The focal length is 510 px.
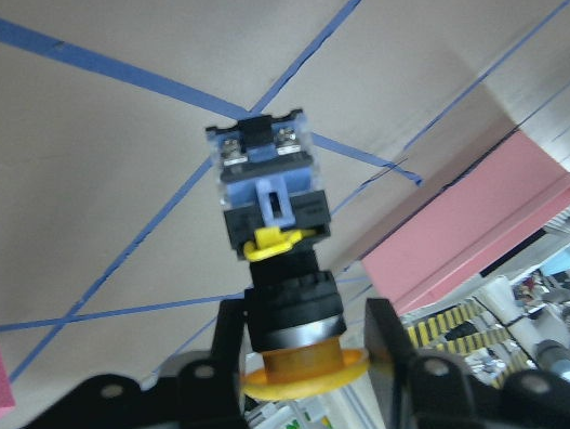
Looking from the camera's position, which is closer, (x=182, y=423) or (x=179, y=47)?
(x=182, y=423)

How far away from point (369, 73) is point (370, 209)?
11.08 inches

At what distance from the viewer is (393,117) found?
44.7cm

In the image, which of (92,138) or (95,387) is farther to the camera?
(92,138)

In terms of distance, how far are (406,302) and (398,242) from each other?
0.295 feet

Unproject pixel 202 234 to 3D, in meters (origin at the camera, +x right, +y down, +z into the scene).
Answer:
(-0.070, 0.017, 0.427)

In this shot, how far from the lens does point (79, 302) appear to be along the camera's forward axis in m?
0.41

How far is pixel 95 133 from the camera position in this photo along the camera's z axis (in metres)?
0.26

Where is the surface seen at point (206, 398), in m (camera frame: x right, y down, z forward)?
(-0.015, 0.035, 0.097)

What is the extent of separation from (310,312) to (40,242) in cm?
23.8

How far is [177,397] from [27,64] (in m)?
0.17

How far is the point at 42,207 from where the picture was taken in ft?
0.94

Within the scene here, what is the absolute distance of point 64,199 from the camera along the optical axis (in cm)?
29.2

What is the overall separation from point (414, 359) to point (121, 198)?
252 mm

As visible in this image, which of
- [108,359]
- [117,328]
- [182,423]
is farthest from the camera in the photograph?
[108,359]

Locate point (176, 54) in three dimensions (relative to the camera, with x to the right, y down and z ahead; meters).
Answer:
(-0.054, -0.080, 0.249)

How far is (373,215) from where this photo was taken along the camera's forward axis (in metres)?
0.66

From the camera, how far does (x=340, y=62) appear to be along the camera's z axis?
1.092ft

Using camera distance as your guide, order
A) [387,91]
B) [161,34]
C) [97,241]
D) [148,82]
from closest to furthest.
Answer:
[161,34], [148,82], [97,241], [387,91]

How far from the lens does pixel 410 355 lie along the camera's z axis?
0.12 metres

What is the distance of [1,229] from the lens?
0.928ft

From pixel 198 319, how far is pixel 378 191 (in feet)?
0.85

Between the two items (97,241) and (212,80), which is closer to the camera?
(212,80)
